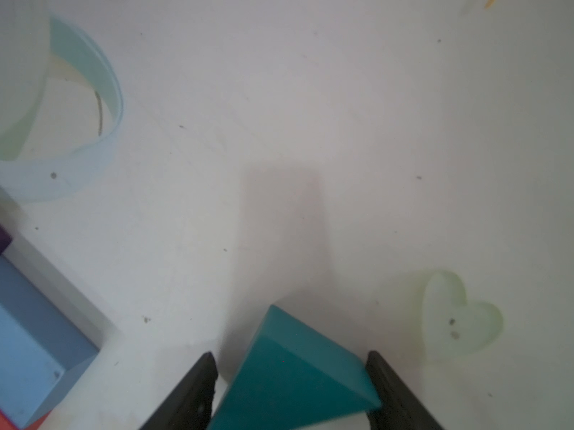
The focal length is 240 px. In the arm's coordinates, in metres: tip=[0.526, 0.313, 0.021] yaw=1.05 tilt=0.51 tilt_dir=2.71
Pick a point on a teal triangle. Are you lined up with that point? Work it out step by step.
Teal triangle: pixel (301, 382)
Spot straight below the gripper: (291, 362)
Error right in the picture ≈ 0.004 m
Error up in the picture ≈ 0.006 m, after correcting for the viewing angle (in raw pixels, the point is below the landing spot)
Picture right, in the arm's axes = (cos(yaw), sin(yaw)) = (cos(1.05), sin(1.05)) = (0.498, 0.867)
Picture up, in the arm's axes = (-sin(yaw), cos(yaw)) = (-0.867, 0.498)
Move = error right * picture right + error up * picture up = 0.004 * (0.498, 0.867) + 0.006 * (-0.867, 0.498) = (-0.003, 0.006) m
Goal = tip + move = (0.526, 0.313) + (-0.003, 0.006) = (0.523, 0.319) m
Distance to move = sqrt((-0.003)^2 + 0.006^2) = 0.007 m
Lined up (within 0.02 m)? 0.007 < 0.02, so yes
